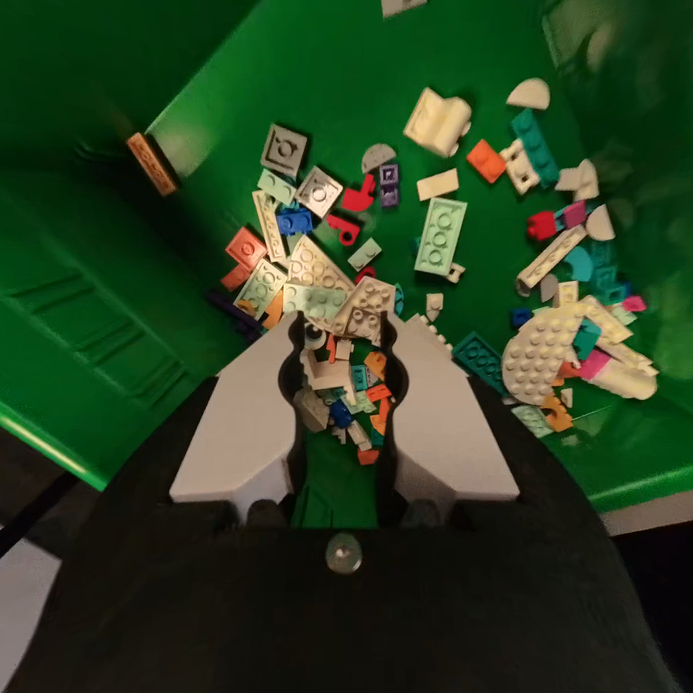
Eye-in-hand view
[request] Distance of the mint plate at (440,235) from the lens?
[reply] 140 millimetres
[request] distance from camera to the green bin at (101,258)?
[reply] 123 millimetres
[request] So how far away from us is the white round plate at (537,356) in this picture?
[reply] 159 millimetres
